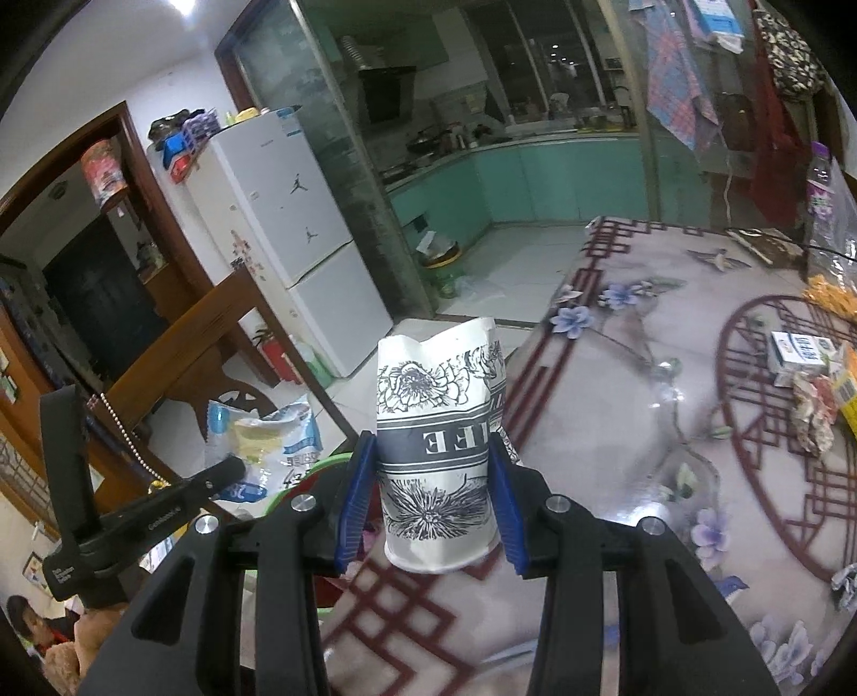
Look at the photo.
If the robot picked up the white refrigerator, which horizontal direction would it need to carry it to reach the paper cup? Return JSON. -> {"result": "right"}
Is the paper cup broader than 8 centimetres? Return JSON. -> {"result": false}
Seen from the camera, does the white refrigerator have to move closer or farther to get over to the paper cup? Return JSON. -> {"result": "closer"}
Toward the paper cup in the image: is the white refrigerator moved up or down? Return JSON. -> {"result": "down"}
